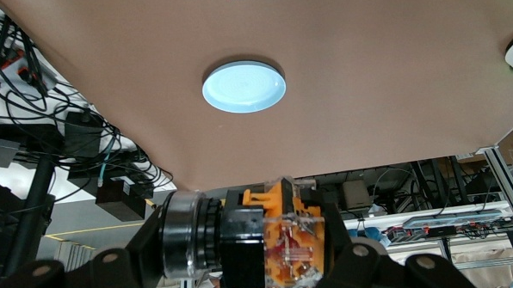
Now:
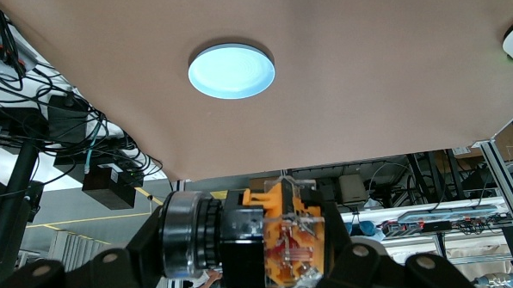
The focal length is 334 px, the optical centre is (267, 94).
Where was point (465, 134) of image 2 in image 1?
[468, 141]
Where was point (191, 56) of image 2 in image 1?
[205, 73]
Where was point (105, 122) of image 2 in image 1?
[119, 136]
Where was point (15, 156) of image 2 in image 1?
[31, 171]
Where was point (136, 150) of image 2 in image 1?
[148, 162]
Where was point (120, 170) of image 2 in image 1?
[132, 182]
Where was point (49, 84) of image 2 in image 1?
[67, 102]
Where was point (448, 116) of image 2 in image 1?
[452, 124]
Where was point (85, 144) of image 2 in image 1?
[100, 158]
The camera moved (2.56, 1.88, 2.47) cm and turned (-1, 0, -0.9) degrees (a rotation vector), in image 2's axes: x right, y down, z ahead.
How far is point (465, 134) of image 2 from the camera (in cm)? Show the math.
Match in image 1: (468, 141)
Lens distortion: small
Without the rotation = (468, 141) rotated by (1, 0, 0.9) degrees = (467, 138)
Shift in y = 138 - 134 = 4 px, too small to triangulate
Depth ~ 114.4 cm
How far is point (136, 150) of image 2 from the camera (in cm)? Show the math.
Match in image 1: (148, 162)
Lens distortion: small
Without the rotation = (148, 162) rotated by (1, 0, 0.9) degrees = (147, 154)
Shift in x = 147 - 136 = 11 px
Pixels from centre = 147 - 267 = -120 px
Depth = (focal length * move right - pixels from centre * move ahead) / shift = (334 * 2.56 - (-120) * 2.47) / 11 = (855.04 - (-296.4)) / 11 = 1151.44 / 11 = 104.7 cm
